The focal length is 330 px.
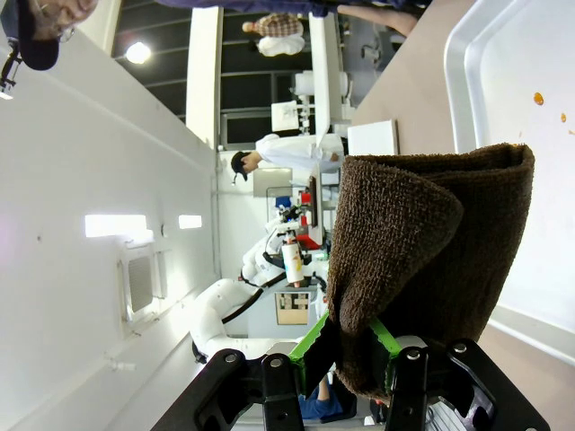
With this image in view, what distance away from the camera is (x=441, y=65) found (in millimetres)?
415

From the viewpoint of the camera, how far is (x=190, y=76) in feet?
15.682

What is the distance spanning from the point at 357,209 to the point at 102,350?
263.3 centimetres

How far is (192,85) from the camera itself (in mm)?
4805

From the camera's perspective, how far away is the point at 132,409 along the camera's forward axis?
2357 millimetres

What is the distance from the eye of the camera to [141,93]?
9.520ft

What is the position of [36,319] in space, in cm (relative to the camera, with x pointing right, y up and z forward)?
(-141.9, -54.1, 146.0)

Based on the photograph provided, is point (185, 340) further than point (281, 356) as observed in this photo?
Yes

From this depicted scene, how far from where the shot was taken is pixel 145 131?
3.039 meters

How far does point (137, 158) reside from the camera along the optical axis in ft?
9.534

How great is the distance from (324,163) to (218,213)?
3.458 meters

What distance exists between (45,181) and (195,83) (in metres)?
3.757

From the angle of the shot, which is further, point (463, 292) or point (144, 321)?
point (144, 321)

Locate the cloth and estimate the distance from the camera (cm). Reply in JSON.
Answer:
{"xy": [404, 241], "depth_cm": 9.7}

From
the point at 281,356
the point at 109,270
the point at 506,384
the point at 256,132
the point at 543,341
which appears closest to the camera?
the point at 506,384

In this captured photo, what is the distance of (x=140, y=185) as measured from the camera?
2.982 m

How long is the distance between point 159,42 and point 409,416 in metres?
5.941

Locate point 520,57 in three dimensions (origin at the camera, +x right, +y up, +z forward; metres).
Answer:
(0.241, 0.170, 0.236)
